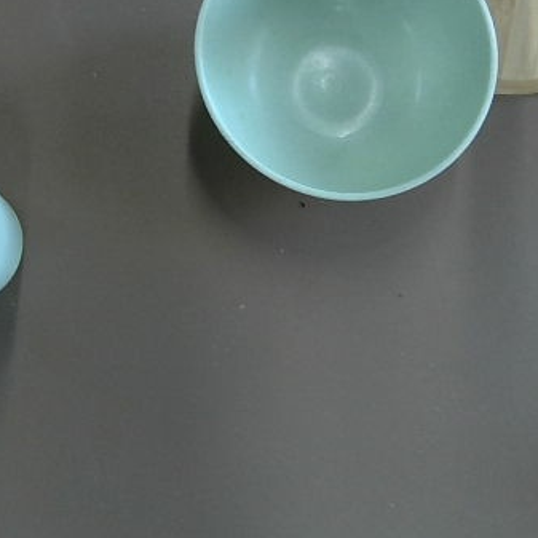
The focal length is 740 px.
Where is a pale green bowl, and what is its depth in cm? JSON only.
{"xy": [345, 40], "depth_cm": 38.0}
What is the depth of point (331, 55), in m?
0.38
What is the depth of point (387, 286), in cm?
36.7
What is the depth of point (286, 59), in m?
0.38
